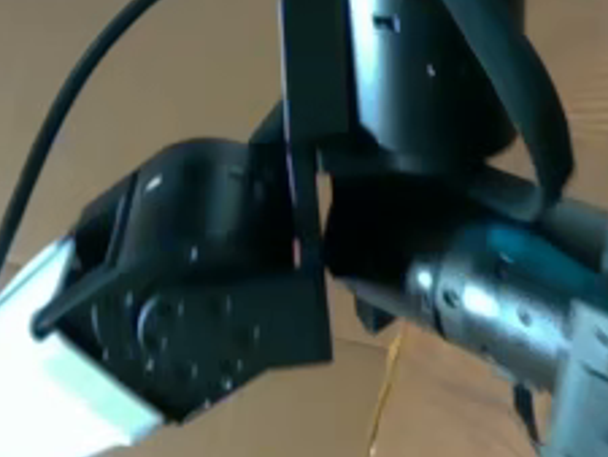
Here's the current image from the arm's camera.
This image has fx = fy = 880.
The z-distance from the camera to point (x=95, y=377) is 0.261 m.
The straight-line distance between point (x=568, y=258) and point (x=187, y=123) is 0.784 m.
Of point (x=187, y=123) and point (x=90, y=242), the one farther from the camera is point (x=187, y=123).
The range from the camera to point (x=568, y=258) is 0.228 m.
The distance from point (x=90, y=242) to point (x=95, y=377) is 0.046 m.
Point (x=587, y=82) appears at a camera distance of 0.733 m.
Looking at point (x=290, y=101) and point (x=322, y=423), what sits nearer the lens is point (x=290, y=101).
